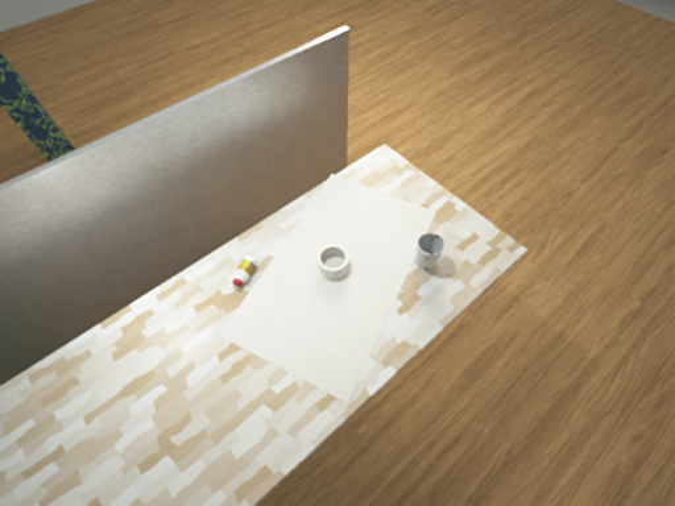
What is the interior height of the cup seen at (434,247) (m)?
0.089

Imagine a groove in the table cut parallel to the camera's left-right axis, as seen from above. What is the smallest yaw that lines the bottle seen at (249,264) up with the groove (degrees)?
68

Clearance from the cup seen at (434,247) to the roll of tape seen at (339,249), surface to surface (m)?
0.197

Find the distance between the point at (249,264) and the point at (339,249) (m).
0.269

